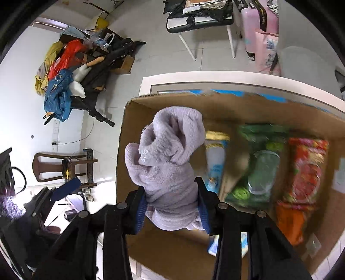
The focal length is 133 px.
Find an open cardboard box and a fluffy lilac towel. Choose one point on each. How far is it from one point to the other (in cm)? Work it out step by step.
Open cardboard box: pixel (138, 245), depth ~ 19.3 cm
Fluffy lilac towel: pixel (167, 159), depth ~ 8.9 cm
Gap across the image ~ 18.8 cm
Depth gap = 19.3 - 8.9 = 10.4 cm
Total distance = sqrt(gap across the image**2 + depth gap**2) = sqrt(18.8**2 + 10.4**2) = 21.5 cm
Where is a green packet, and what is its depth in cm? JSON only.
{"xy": [258, 163], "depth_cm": 14.4}
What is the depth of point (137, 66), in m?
1.287
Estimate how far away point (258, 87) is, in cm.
17.5
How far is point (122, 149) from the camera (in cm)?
16.7
